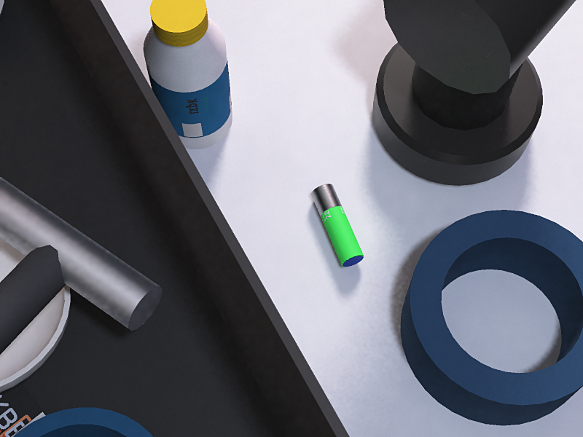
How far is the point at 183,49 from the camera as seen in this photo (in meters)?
0.524

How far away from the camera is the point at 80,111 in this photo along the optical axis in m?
0.616

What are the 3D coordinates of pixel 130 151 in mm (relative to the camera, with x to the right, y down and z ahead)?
(-100, -42, 605)

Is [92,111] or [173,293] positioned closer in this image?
[173,293]

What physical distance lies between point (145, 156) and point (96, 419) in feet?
0.475

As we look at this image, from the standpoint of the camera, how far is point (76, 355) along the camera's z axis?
551 mm

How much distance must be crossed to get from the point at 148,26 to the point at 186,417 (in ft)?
0.866

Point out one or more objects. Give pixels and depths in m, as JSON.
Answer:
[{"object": "battery", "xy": [337, 225], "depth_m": 0.573}]

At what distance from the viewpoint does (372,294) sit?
0.570m

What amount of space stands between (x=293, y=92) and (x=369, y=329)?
0.165m

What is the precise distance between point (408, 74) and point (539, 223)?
4.88 inches

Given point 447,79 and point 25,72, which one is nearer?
point 447,79

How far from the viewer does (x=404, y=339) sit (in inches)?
21.48

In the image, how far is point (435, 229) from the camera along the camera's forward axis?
0.588 metres

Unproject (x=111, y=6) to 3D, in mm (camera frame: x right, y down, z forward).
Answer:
(-120, -142, 654)

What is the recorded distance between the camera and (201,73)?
1.762 ft

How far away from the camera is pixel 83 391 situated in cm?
54.3

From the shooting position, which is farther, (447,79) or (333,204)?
(333,204)
